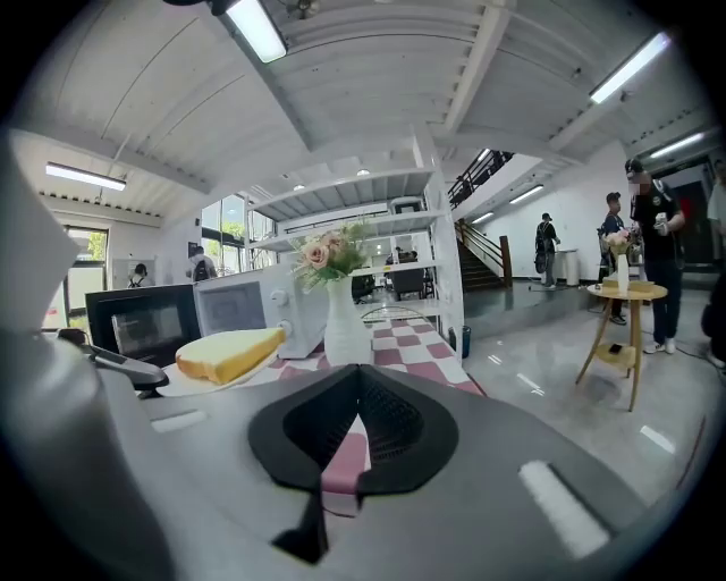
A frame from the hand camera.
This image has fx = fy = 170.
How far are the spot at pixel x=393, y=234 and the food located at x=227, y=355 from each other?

1.99 m

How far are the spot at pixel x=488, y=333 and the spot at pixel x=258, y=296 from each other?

2.54 m

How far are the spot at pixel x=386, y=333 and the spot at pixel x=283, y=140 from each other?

2.62 m

